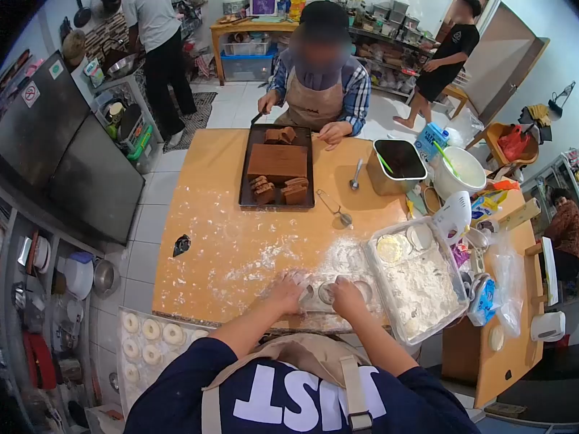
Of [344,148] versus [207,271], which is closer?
[207,271]

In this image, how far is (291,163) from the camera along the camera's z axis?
2.325 ft

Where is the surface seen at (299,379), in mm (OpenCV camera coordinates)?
(8, 200, 221)

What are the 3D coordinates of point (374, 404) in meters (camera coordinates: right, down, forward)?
(0.090, 0.209, 0.169)

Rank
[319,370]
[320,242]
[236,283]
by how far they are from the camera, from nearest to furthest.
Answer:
[319,370], [236,283], [320,242]

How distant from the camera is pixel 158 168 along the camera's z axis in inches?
61.38

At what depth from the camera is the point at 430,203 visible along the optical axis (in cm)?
73.6

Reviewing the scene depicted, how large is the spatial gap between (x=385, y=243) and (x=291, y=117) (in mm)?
705

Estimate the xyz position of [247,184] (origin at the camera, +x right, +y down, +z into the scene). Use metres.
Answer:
(-0.136, -0.105, 0.706)

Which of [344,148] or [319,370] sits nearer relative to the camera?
[319,370]

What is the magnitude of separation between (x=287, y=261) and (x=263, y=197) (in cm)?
20.9

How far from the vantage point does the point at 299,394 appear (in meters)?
0.20

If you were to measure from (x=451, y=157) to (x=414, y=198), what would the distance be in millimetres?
278

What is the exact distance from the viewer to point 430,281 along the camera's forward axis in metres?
0.59

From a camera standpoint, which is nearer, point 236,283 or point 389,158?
point 236,283

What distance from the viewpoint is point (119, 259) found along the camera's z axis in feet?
4.08

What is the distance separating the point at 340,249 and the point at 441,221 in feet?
1.21

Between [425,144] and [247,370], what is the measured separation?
900mm

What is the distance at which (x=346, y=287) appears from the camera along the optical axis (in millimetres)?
493

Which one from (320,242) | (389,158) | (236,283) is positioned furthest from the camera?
(389,158)

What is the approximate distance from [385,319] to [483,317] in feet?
1.34

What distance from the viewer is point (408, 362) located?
1.093 ft

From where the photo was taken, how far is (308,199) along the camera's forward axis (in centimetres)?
69.1
